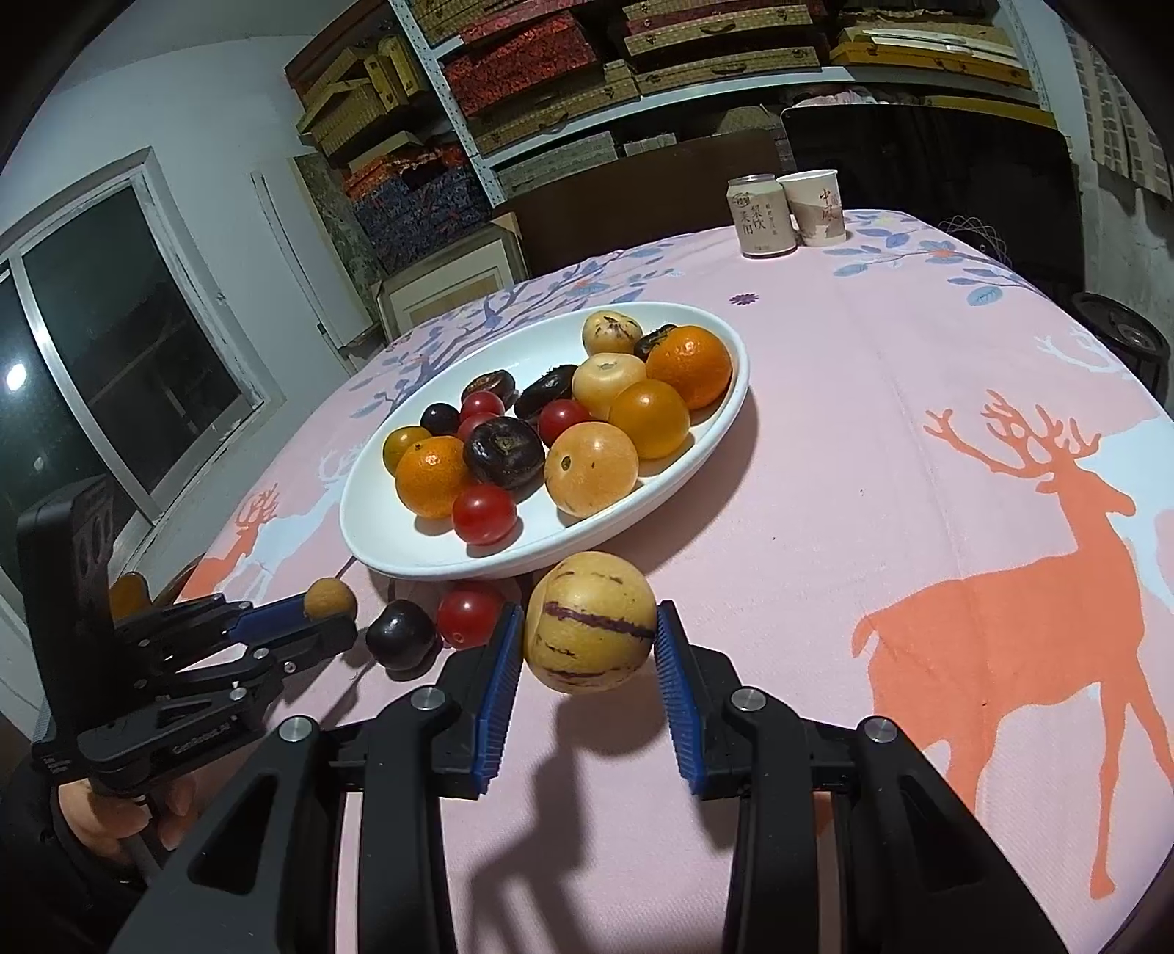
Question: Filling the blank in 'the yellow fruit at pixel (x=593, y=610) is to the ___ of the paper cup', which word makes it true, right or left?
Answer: Left

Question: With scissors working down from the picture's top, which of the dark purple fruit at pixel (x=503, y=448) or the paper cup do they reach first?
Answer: The paper cup

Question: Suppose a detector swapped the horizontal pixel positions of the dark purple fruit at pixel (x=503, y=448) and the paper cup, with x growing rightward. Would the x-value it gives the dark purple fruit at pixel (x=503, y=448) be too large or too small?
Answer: Too large

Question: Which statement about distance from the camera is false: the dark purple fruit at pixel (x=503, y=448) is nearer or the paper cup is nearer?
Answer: The paper cup is nearer

